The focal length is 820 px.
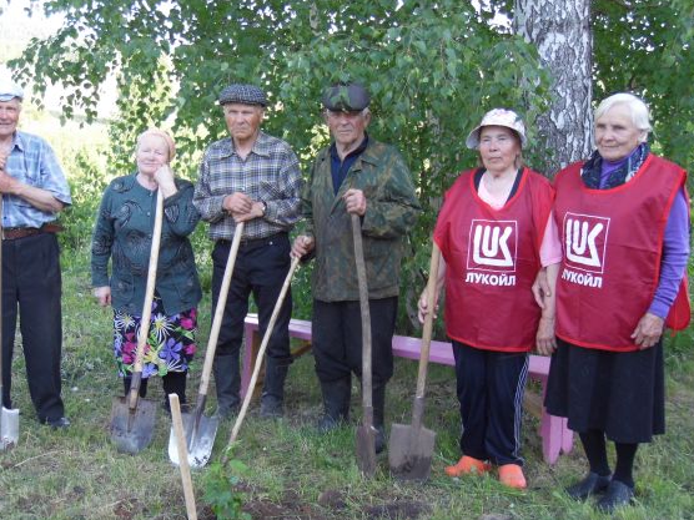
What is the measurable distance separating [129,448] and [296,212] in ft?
4.93

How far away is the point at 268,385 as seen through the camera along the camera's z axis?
4.80 meters

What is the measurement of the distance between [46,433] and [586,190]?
10.1ft

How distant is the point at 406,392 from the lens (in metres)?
5.22

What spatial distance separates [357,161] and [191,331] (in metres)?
1.37

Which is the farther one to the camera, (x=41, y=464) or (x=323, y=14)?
(x=323, y=14)

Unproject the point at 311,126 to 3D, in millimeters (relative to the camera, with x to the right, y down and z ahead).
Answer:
(-204, -763, 4689)

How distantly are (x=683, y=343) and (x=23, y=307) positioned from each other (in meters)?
4.25

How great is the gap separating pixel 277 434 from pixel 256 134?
1641mm

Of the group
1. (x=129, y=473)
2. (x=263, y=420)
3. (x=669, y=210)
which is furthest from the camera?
(x=263, y=420)

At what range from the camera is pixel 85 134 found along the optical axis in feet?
57.6

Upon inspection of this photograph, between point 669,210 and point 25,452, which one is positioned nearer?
point 669,210

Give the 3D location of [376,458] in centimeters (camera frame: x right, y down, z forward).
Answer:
(14, 98, 404)

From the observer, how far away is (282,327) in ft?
15.3

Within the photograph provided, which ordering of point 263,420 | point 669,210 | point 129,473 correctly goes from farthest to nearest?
point 263,420 > point 129,473 > point 669,210

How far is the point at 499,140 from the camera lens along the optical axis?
11.8 ft

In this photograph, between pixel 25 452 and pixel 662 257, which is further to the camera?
pixel 25 452

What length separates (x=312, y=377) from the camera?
18.1 feet

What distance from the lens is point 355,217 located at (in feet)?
12.8

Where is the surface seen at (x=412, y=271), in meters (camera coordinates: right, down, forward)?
(0.42, 0.07, 5.28)

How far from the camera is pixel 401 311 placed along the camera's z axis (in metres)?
5.56

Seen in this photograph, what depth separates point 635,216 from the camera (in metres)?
3.22

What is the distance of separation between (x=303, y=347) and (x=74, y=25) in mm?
2429
